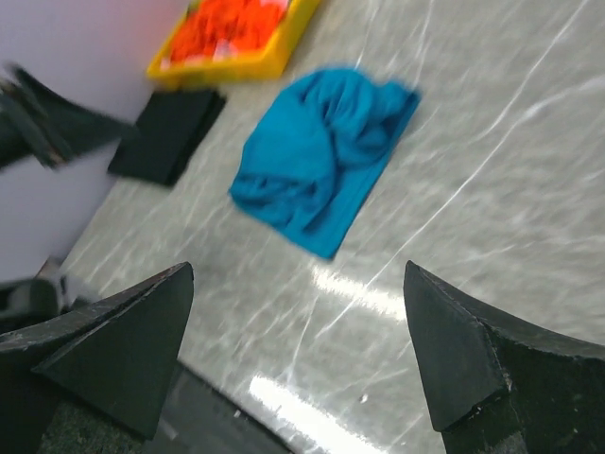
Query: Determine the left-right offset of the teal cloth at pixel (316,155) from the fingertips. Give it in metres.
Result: Close to 0.011 m right.
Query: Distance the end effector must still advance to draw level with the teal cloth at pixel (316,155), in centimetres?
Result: I'd say 30.0 cm.
